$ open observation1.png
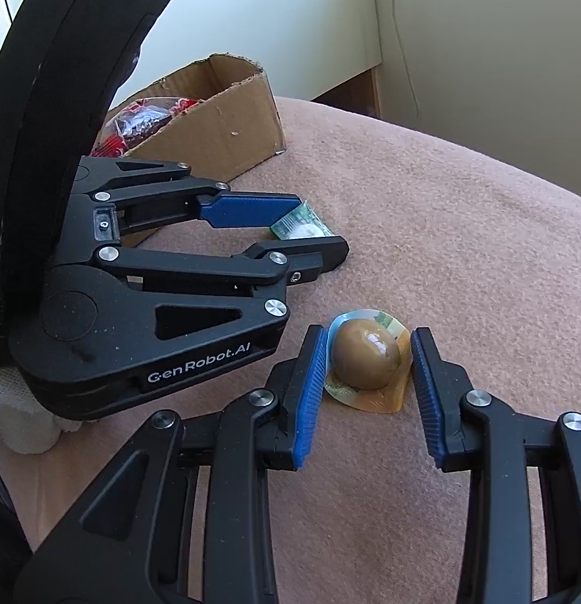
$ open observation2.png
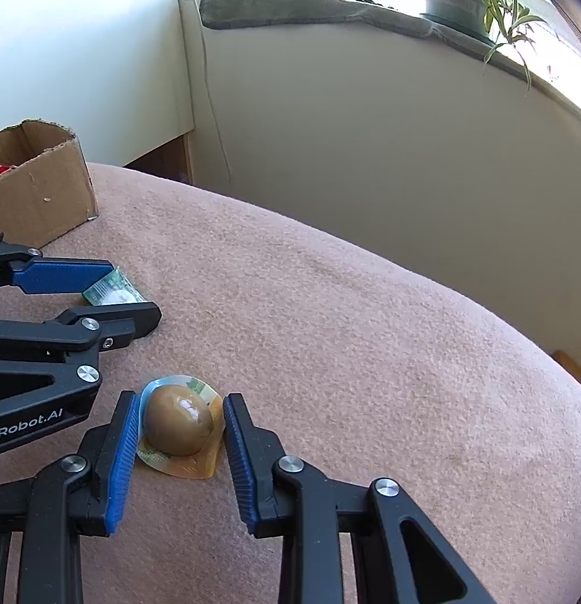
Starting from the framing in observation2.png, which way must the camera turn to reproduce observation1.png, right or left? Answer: left
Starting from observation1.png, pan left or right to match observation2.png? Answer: right
